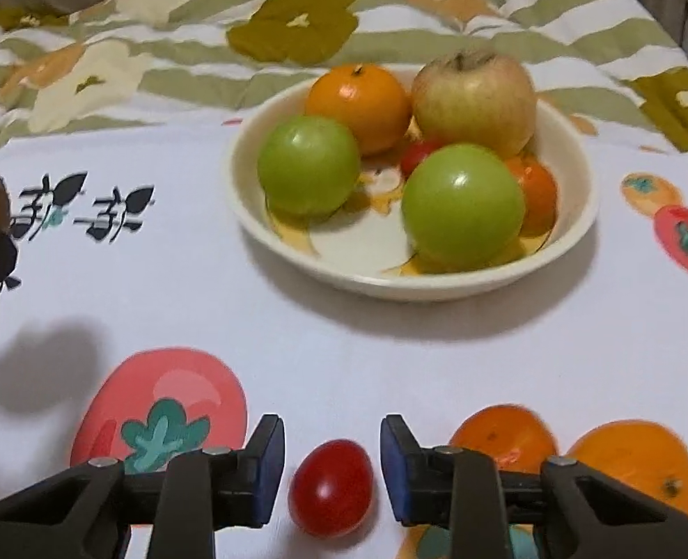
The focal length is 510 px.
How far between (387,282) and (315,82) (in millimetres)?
154

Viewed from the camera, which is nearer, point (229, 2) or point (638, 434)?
point (638, 434)

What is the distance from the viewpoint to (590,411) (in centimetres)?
19.3

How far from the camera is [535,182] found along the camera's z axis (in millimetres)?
239

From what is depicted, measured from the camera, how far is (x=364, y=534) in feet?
0.548

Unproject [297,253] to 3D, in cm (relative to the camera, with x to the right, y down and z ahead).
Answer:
(-1.9, -1.1, 21.3)

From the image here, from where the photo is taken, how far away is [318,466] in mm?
161

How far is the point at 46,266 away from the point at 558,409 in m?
0.280

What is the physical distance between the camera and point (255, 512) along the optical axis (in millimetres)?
90

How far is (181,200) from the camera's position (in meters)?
0.298

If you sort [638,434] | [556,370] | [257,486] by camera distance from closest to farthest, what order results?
[257,486], [638,434], [556,370]

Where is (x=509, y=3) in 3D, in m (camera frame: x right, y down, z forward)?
(0.361, -0.602, 0.973)

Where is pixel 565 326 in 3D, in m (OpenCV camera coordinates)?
(0.102, 0.020, 0.223)

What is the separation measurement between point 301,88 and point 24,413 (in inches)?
9.66

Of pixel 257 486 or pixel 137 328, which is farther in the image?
pixel 137 328

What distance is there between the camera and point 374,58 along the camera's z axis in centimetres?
76.0

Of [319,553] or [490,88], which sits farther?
[490,88]

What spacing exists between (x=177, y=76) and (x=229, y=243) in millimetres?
637

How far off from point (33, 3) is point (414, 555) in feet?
5.633

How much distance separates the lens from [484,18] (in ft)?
2.967

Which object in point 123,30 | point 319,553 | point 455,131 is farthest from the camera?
point 123,30

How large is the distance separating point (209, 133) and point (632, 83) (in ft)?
2.460

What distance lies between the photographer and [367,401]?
0.669 ft
